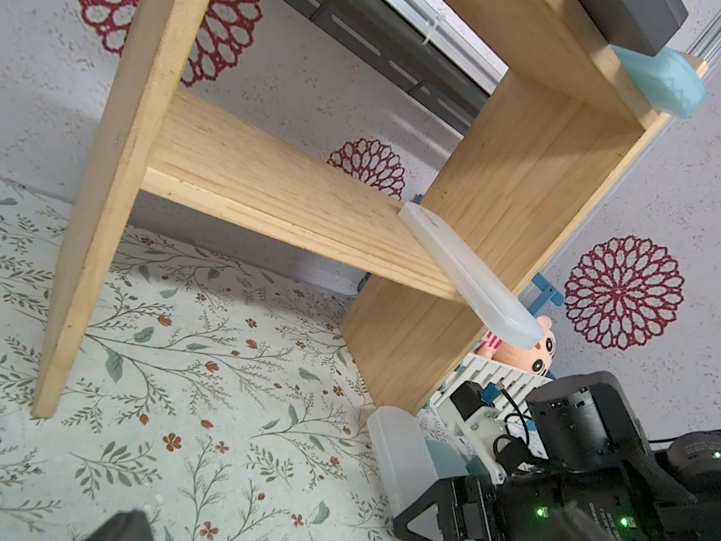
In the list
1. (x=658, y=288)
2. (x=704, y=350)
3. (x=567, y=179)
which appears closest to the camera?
(x=567, y=179)

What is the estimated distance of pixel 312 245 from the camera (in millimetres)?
346

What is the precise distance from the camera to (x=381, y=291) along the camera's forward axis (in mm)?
620

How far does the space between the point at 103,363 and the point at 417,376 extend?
1.129ft

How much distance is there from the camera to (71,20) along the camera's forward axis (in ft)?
1.634

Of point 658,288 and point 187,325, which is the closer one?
point 187,325

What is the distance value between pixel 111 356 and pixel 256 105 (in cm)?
37.6

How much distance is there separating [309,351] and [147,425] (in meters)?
0.240

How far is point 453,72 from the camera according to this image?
21.93 inches

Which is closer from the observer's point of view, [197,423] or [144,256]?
[197,423]

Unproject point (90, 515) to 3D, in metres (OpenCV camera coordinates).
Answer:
(-0.186, 0.158, 0.288)

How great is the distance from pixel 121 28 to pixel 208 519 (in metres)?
0.512

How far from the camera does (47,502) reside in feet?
0.919

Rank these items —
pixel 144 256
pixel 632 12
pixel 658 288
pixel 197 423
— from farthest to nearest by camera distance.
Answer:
pixel 658 288 > pixel 144 256 > pixel 197 423 > pixel 632 12

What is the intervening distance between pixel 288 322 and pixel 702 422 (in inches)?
26.95

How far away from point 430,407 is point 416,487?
20.0cm

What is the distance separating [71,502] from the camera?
28.8cm

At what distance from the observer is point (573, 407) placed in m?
0.331

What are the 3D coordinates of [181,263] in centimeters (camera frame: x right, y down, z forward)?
(-23.2, -0.8, 55.6)

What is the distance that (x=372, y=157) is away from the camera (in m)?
0.721

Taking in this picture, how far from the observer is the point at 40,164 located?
0.553 metres

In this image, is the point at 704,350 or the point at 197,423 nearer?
the point at 197,423

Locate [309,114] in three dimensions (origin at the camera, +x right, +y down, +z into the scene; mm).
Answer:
(-77, -216, 650)
